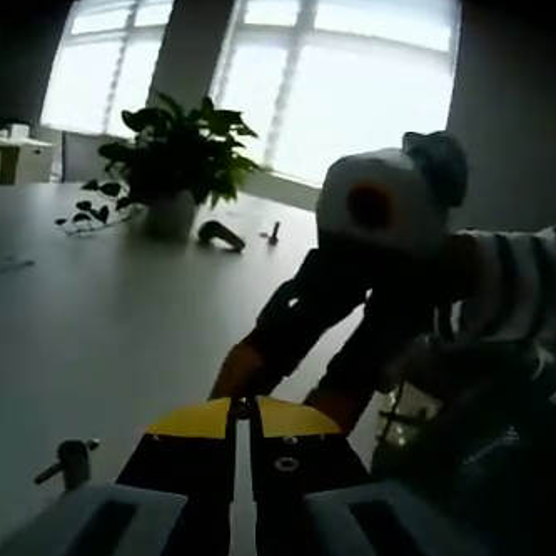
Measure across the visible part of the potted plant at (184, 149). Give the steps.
True size ≈ 31.8 cm
Endpoints: (143, 212), (213, 106)
Size in the image = √((213 - 143)² + (212 - 106)²) = 127 px
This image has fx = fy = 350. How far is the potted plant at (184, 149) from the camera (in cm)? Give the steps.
Distance = focal length × true size / size in the image = 350 × 31.8 / 127 = 87.6 cm
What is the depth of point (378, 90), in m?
2.138
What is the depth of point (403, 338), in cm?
16.4
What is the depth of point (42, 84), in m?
3.584
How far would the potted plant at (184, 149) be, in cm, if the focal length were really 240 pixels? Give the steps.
Distance = focal length × true size / size in the image = 240 × 31.8 / 127 = 60.1 cm
